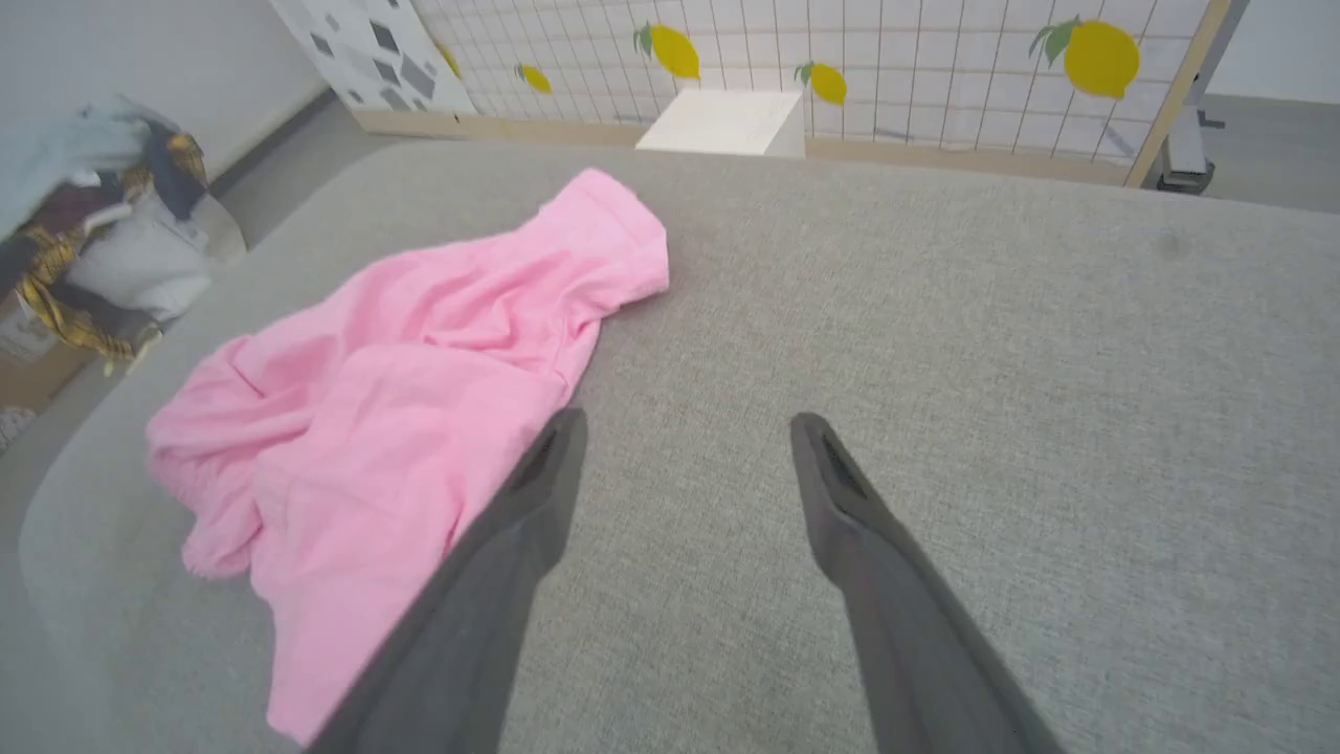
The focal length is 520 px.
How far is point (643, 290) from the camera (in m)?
0.277
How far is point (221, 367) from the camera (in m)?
0.264
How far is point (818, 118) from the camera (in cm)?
80.5
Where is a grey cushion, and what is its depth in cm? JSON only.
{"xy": [994, 346], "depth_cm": 22.7}
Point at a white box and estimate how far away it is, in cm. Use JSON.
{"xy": [727, 120], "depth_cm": 79.2}
